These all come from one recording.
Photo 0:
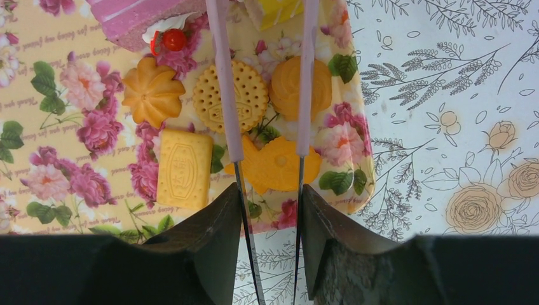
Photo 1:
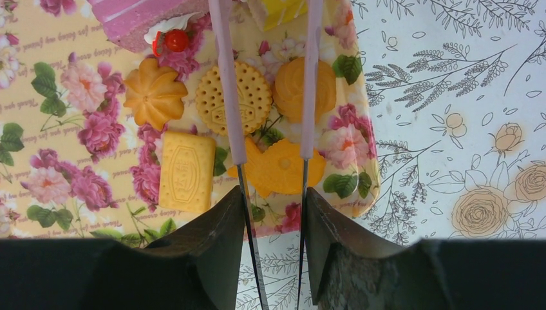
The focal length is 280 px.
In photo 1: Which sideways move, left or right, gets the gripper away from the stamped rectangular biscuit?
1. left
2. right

2. right

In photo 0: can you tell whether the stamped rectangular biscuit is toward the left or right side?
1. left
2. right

1. left

